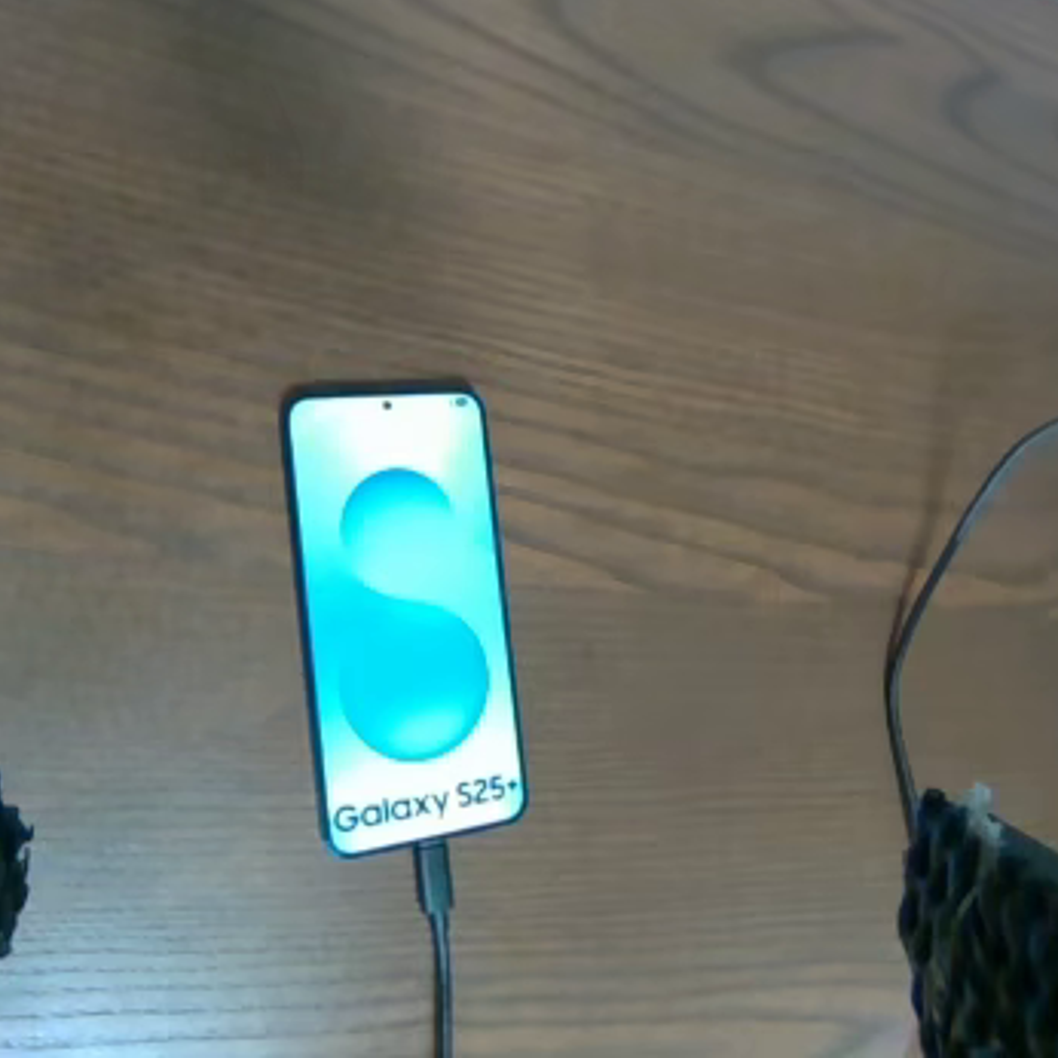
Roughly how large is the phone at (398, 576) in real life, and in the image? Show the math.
Actual size ≈ 15.9 cm
Edges: (377, 384), (428, 840)
Apparent size = sqrt((428 - 377)^2 + (840 - 384)^2) = 459 px
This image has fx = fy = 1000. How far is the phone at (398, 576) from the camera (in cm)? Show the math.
Depth = focal length * actual size / apparent size = 1000 * 15.9 / 459 = 34.6 cm
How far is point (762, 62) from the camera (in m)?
0.456
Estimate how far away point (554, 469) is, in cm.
38.7
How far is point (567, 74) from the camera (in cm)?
41.0
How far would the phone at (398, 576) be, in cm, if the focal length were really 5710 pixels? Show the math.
Depth = focal length * actual size / apparent size = 5710 * 15.9 / 459 = 197.8 cm
